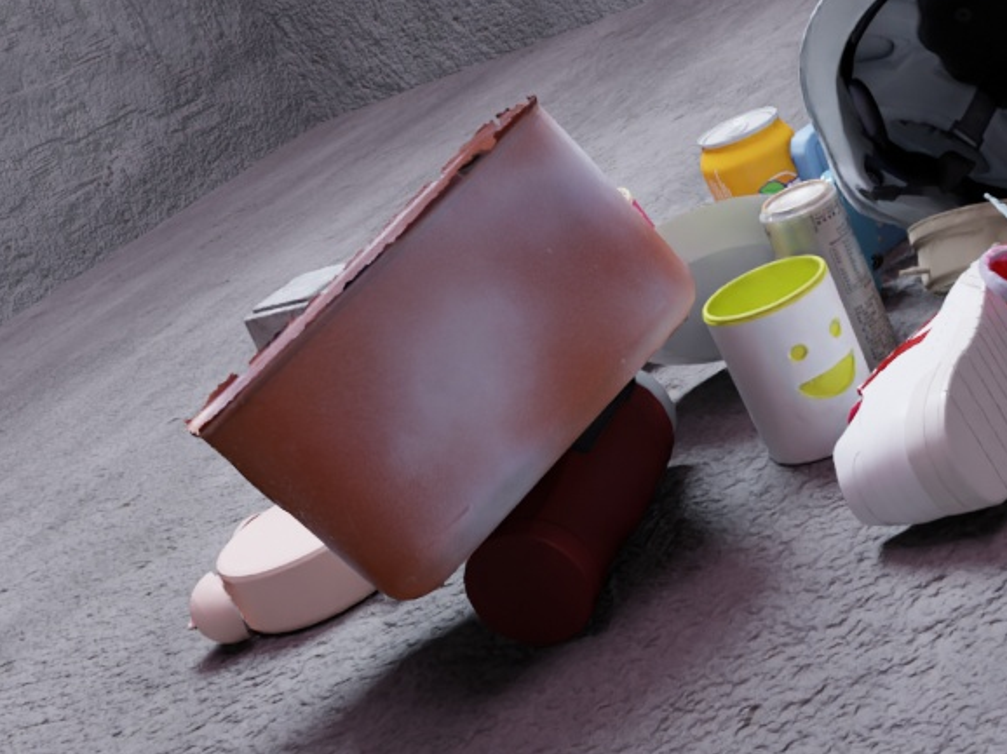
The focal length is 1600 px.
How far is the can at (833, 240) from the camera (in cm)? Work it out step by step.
Edges: (793, 181), (873, 369)
Actual size parallel to the image plane: about 13.3 cm
Apparent size = sqrt((873 - 793)^2 + (369 - 181)^2) = 204 px
Distance = focal length * actual size / apparent size = 1600 * 13.3 / 204 = 104.3 cm
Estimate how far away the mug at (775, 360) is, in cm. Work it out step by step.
Edges: (741, 274), (830, 456)
Actual size parallel to the image plane: about 12.6 cm
Apparent size = sqrt((830 - 741)^2 + (456 - 274)^2) = 203 px
Distance = focal length * actual size / apparent size = 1600 * 12.6 / 203 = 99.3 cm
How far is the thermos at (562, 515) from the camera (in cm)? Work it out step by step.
Edges: (674, 410), (482, 623)
Actual size parallel to the image plane: about 17.4 cm
Apparent size = sqrt((674 - 482)^2 + (623 - 410)^2) = 287 px
Distance = focal length * actual size / apparent size = 1600 * 17.4 / 287 = 97.0 cm
